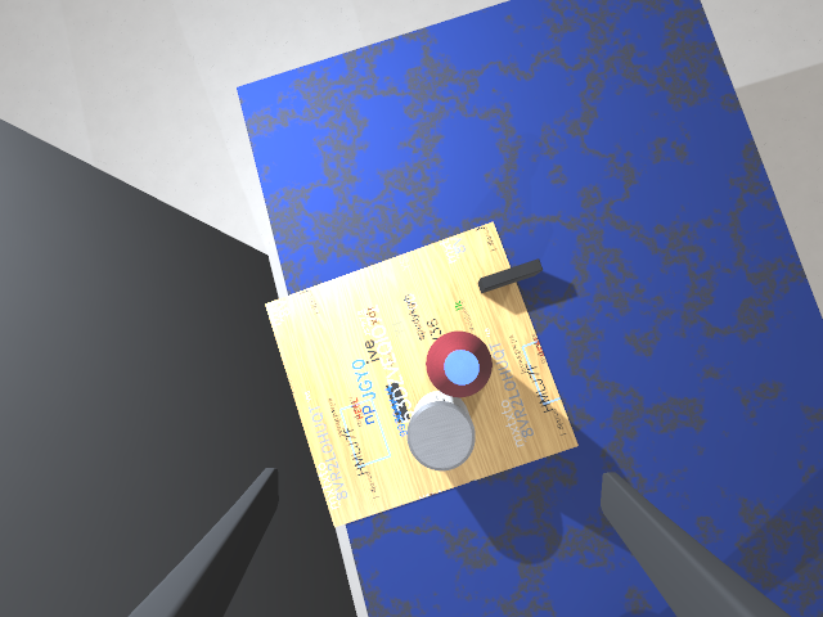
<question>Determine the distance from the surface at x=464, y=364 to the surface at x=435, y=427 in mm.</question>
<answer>119 millimetres</answer>
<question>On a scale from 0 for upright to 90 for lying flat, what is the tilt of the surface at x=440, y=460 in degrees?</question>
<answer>88 degrees</answer>
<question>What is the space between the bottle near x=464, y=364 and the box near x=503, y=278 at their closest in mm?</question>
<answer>62 millimetres</answer>
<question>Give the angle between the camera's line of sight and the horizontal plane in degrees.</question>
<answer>84 degrees</answer>
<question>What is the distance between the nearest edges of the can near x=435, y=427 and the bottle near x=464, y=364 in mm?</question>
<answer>10 millimetres</answer>
